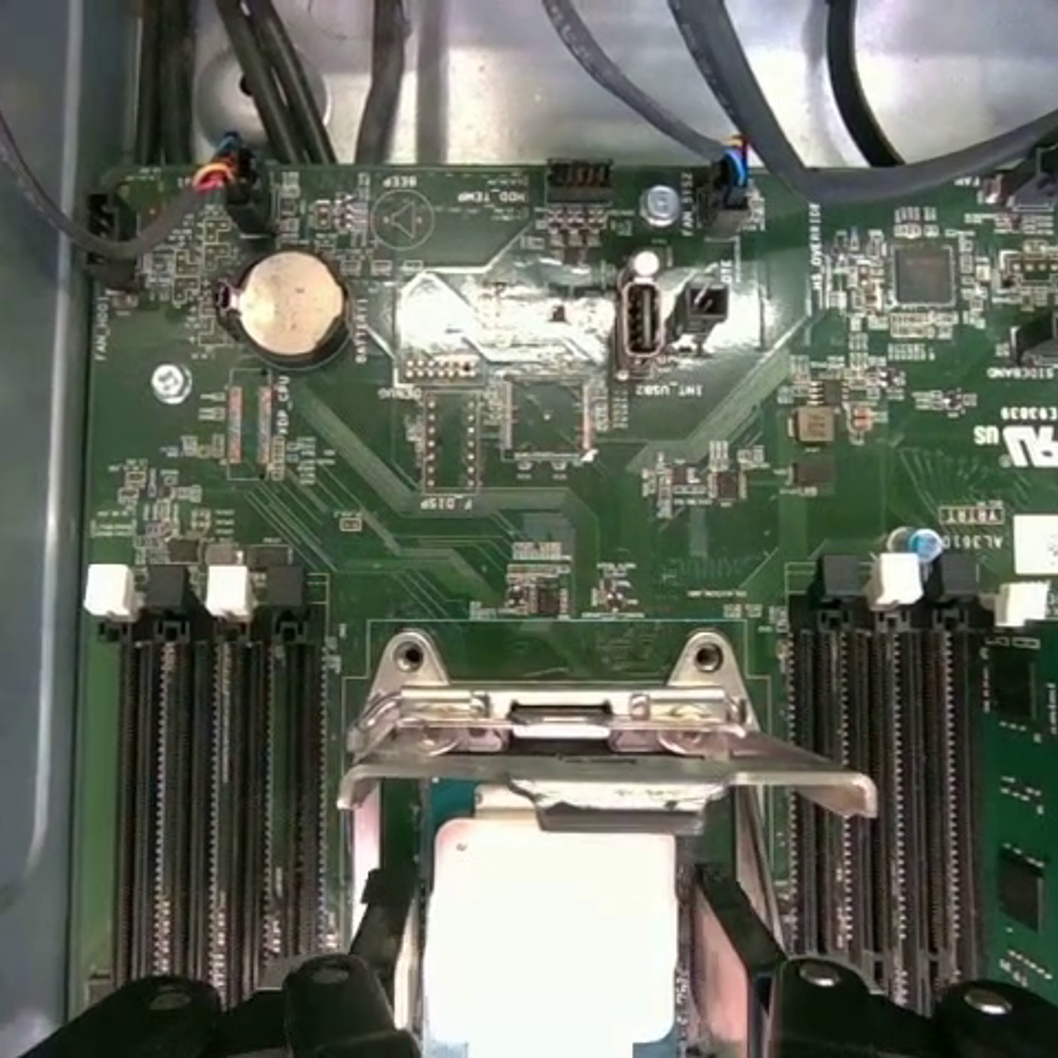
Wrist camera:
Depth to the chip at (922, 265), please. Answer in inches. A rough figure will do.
7 inches.
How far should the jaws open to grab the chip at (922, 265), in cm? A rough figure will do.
1 centimeter.
